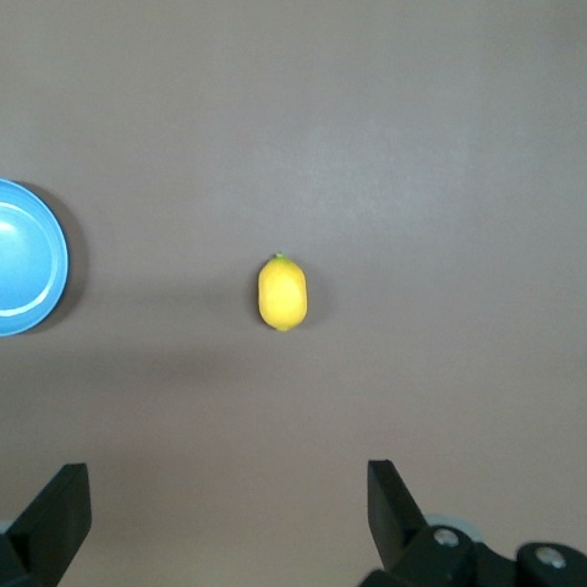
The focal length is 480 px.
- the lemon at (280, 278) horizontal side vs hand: Right.
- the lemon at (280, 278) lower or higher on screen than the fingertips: Higher.
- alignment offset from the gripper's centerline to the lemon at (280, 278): Right 3.7 centimetres, up 3.5 centimetres.
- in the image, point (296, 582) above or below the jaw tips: Below.
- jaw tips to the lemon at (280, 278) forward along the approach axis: 38.8 centimetres.
